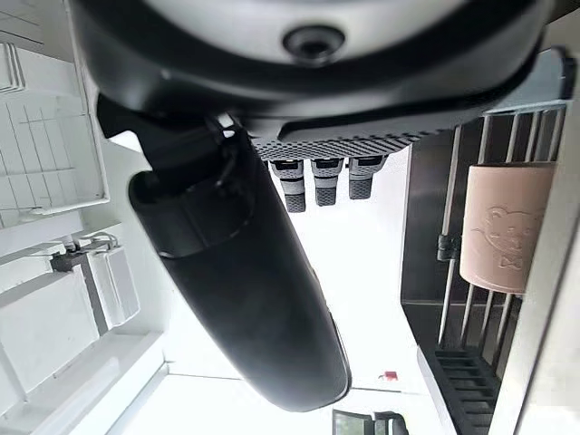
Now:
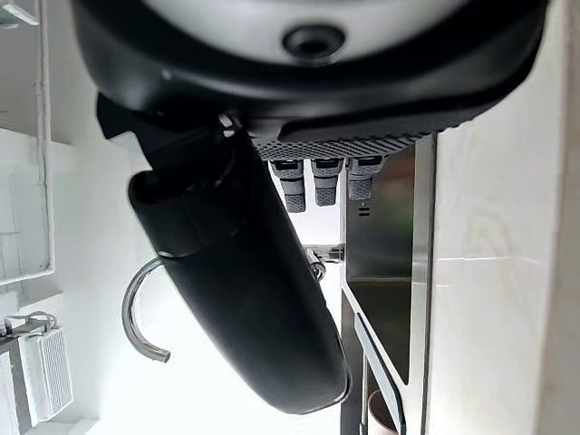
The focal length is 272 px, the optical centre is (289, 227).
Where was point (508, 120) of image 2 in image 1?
out of view
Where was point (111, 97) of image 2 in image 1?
on the gripper
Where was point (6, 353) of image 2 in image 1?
[78, 266]
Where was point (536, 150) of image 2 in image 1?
out of view
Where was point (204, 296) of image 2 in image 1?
on the gripper
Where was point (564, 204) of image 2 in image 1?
out of view
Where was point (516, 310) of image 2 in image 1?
out of view
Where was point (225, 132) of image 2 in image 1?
on the gripper
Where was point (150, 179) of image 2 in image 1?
on the gripper
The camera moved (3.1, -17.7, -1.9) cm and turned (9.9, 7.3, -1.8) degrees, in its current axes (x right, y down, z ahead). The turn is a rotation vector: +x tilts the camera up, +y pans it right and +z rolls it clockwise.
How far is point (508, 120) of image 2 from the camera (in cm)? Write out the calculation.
Same point in image 1: out of view, so can't triangulate
Depth ≈ 12.6 cm
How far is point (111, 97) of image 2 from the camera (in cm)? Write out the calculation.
Same point in image 1: it moves with the camera, so can't triangulate
Depth ≈ 5.4 cm
